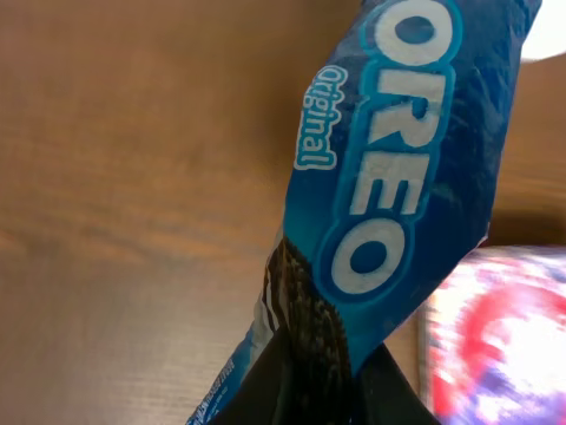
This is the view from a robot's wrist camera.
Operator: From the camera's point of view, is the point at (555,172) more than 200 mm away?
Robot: Yep
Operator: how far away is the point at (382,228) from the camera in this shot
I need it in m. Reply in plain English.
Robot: The range from the camera to the point at (382,228) is 0.069 m.
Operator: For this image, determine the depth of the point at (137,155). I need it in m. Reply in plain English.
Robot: The point at (137,155) is at a depth of 0.264 m.
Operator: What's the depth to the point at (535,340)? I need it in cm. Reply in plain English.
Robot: Relative to the camera, the point at (535,340) sits at a depth of 21.4 cm.
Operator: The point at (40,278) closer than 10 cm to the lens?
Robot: Nope
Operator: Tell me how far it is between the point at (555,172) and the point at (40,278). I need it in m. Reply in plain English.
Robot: The direct distance between the point at (555,172) and the point at (40,278) works out to 0.375 m.
